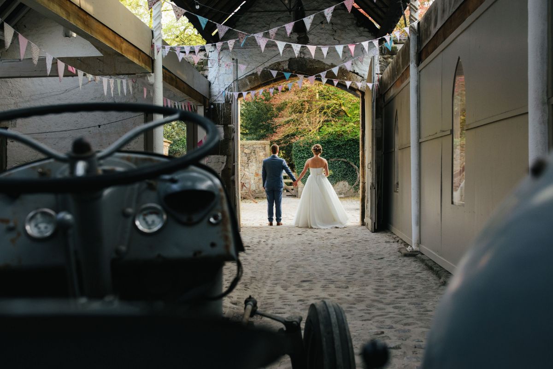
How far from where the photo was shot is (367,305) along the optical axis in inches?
163

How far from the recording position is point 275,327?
3.52 meters

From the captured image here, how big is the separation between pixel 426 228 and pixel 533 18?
363 cm

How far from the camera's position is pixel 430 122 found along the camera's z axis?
6121mm

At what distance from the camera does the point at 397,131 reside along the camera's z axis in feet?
28.1

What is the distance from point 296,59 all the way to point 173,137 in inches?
820

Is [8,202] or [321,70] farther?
[321,70]

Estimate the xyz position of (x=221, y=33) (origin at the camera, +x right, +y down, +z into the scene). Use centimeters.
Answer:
(-81, -224, 760)

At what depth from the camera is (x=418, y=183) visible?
6.65 m

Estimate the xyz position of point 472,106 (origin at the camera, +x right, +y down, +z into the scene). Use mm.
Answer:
(1757, -702, 4594)

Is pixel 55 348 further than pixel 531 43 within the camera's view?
No

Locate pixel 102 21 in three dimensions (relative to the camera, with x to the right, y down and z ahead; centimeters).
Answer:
(-173, -162, 509)

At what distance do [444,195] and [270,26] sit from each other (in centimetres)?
612

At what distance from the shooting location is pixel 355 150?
20672 millimetres

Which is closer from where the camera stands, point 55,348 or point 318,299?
point 55,348

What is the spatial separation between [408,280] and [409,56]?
3213 millimetres

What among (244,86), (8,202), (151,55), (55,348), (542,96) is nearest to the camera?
(55,348)

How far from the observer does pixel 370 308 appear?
4.04 m

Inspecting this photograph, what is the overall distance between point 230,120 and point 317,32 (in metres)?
2.48

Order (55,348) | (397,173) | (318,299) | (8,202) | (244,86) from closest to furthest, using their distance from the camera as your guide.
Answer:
(55,348) < (8,202) < (318,299) < (397,173) < (244,86)

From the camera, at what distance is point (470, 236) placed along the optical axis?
15.1 feet

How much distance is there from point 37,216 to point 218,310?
558 mm

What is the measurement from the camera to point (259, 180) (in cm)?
2055
